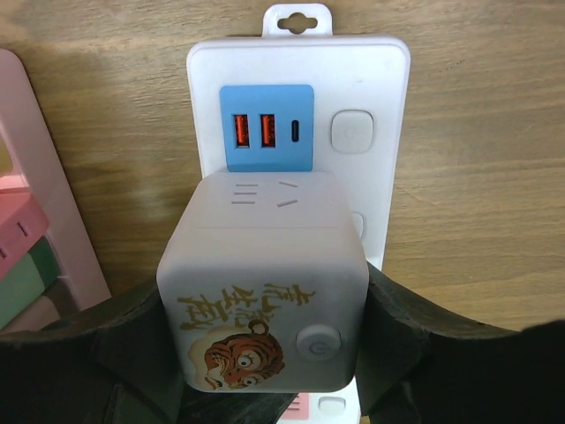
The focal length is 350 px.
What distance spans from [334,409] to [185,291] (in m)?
0.164

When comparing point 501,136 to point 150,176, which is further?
point 150,176

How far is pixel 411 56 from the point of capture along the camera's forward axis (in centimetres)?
14.0

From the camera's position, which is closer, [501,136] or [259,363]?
[259,363]

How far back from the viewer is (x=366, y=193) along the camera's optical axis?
139mm

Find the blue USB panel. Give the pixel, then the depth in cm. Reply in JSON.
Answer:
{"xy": [266, 129], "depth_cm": 12.7}

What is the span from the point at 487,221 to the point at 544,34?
0.084 meters

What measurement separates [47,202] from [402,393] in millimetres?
167

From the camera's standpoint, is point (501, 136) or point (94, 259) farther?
point (94, 259)

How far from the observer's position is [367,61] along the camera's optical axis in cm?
11.7

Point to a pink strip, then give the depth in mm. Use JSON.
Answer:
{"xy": [31, 230], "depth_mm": 140}

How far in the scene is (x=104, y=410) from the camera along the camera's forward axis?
70 millimetres

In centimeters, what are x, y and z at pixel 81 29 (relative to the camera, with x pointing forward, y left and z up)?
(14.4, 8.5, 7.7)

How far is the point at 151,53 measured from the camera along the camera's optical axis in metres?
0.147

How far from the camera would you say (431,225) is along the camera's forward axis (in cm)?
17.8

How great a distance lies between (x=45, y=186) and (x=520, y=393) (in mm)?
185

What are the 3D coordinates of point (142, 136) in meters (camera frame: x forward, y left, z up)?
(0.165, 0.067, 0.037)

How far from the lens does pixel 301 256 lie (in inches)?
3.57

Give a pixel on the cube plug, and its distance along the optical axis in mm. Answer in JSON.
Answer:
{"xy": [263, 265], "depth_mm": 90}

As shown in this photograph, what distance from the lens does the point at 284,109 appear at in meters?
0.123
